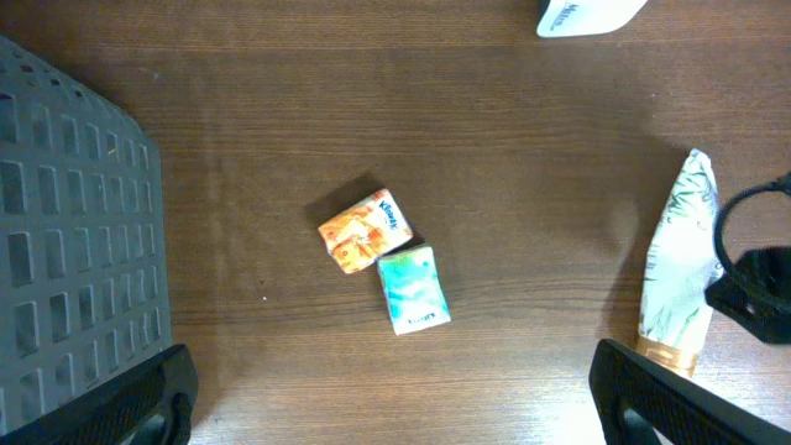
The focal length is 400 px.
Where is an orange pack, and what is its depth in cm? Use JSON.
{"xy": [368, 229], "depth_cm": 37.2}
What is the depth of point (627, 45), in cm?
40.2
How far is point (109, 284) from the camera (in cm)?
28.9
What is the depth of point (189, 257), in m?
0.39
